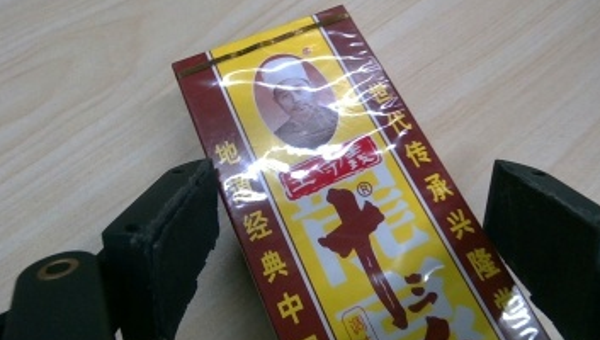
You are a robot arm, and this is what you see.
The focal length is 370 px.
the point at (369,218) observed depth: 9.6 cm
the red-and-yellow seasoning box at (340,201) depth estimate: 9.8 cm
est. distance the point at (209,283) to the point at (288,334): 3.8 cm
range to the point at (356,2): 15.1 cm
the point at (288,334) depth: 8.7 cm
